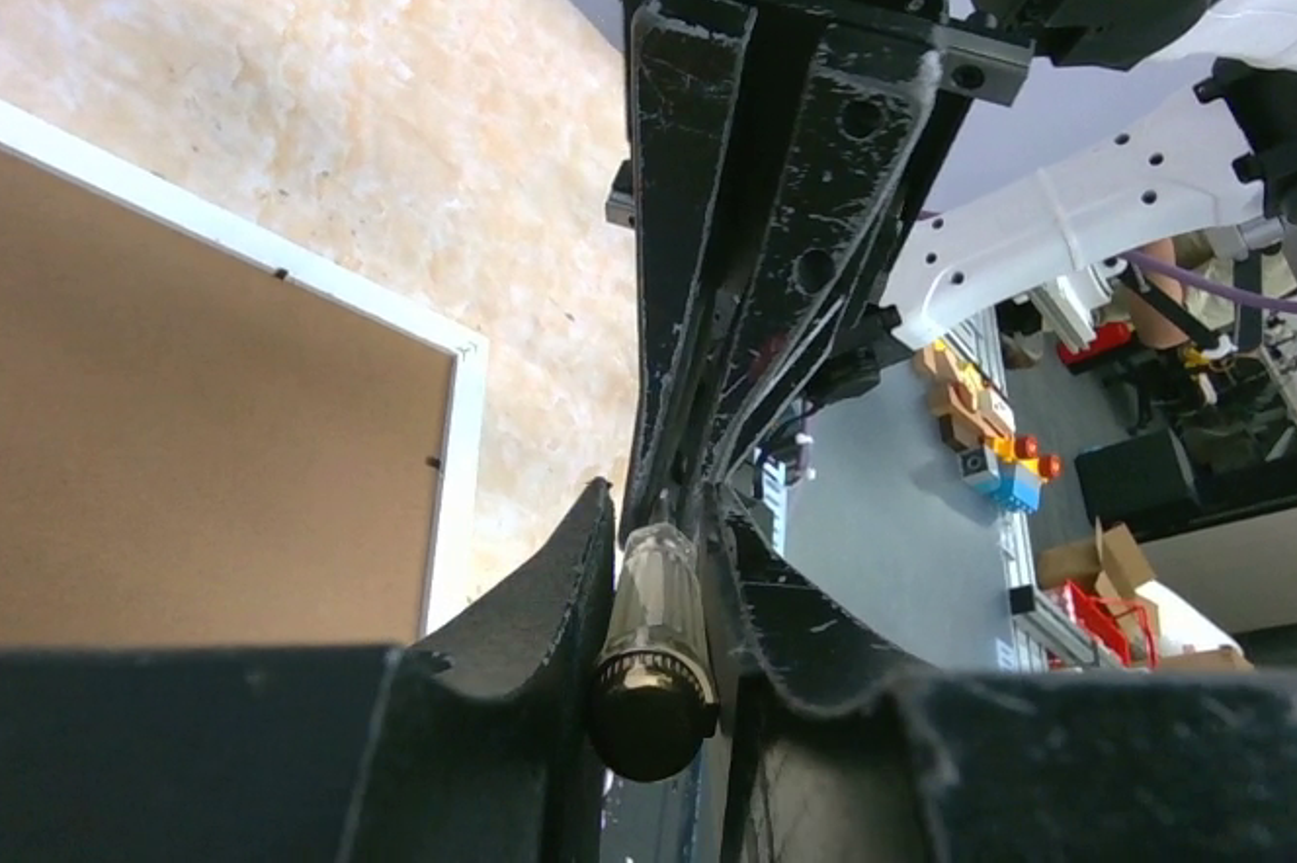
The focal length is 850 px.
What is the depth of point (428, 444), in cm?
39.1
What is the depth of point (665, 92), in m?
0.156
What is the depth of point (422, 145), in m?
0.484
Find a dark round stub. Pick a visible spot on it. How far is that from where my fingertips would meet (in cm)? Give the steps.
Where the fingertips would meet: at (660, 504), depth ≈ 14.9 cm
Dark round stub: at (649, 715), depth ≈ 9.0 cm
Forward = object depth - fingertip depth = 9.0 - 14.9 = -5.9 cm
Right of the fingertips ≈ -0.1 cm
Down from the fingertips ≈ 1.5 cm
Total distance = √(forward² + right² + down²) = √((-5.9)² + (-0.1)² + 1.5²) = 6.1 cm
